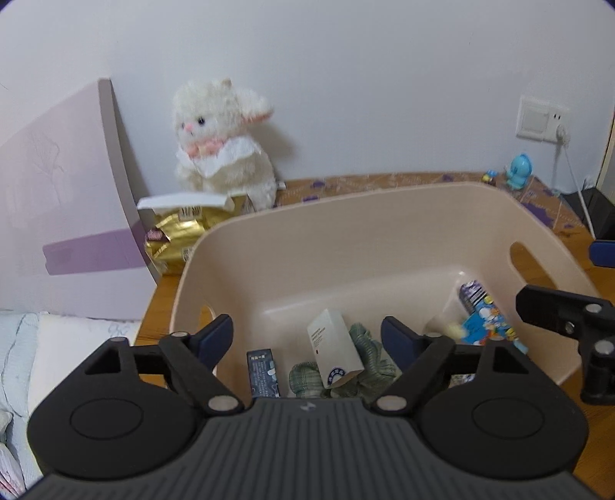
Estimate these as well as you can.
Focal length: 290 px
Q: depth from camera for the beige bin at pixel (345, 238)
A: 0.273 meters.
Q: The point at (437, 47) and the dark blue box at pixel (262, 370): which is further from the camera?
A: The point at (437, 47).
Q: What's the as-the-crow-flies distance from the point at (270, 273) to the white plush rabbit at pixel (223, 142)?
A: 0.220 meters.
Q: How far is the gold foil bag at pixel (181, 235) from me, looking through this camera?
A: 0.349 meters.
Q: Please determine how far apart the dark blue box at pixel (262, 370) and the beige bin at pixel (345, 238) are.
A: 0.144 meters.
Q: Does the white box at pixel (336, 352) appear deeper in the image than the point at (495, 140)? Reply YES or NO.
A: NO.
Q: How far does the white plush rabbit at pixel (223, 142) lie from the point of view of this shot?
A: 0.381 meters.
Q: What depth would a depth sensor at the camera report for the point at (338, 84)?
A: 0.421 meters.
